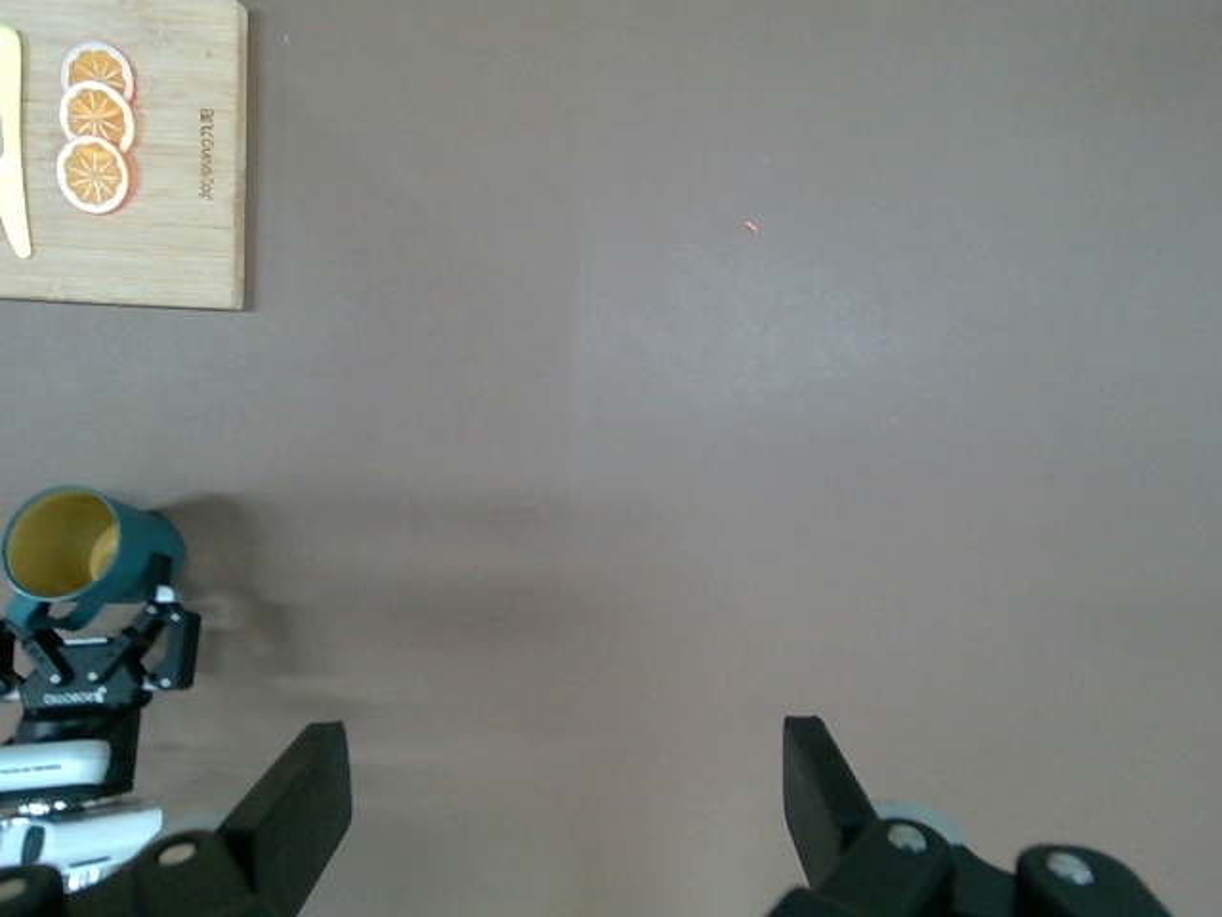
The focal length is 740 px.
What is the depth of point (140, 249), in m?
0.578
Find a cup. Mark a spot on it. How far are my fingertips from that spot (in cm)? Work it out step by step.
Where the fingertips would meet: at (567, 730), depth ≈ 16.4 cm
Cup: at (86, 549), depth ≈ 58.3 cm
Ahead = object depth − fingertip depth = 58.3 − 16.4 = 41.9 cm
Right of the fingertips ≈ -41.0 cm
Down from the fingertips ≈ 1.0 cm
Straight-line distance = √(ahead² + right² + down²) = √(41.9² + (-41.0)² + 1.0²) = 58.6 cm
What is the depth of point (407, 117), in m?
0.583
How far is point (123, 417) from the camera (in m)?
0.609
